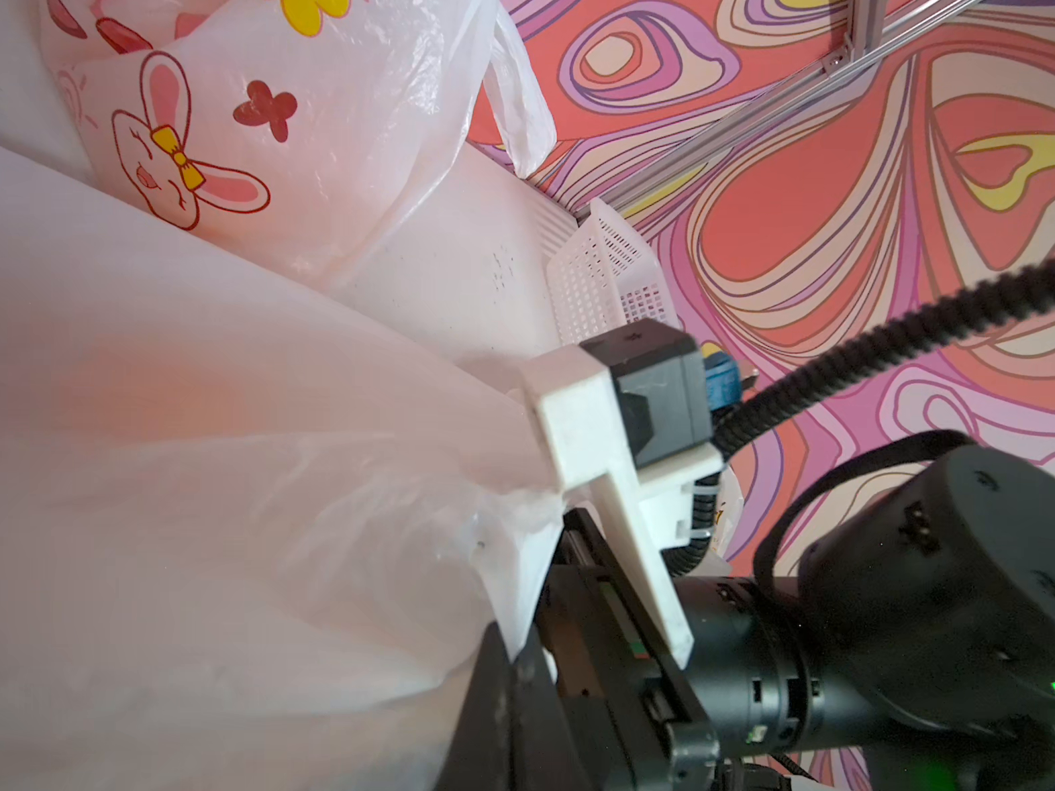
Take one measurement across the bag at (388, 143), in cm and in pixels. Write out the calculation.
Actual size ~ 28.3 cm
Endpoints: (84, 143), (554, 143)
Size in pixels = 554 - 84 = 470 px
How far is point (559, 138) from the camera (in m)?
0.68
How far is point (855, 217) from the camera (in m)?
0.64
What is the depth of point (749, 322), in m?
0.71
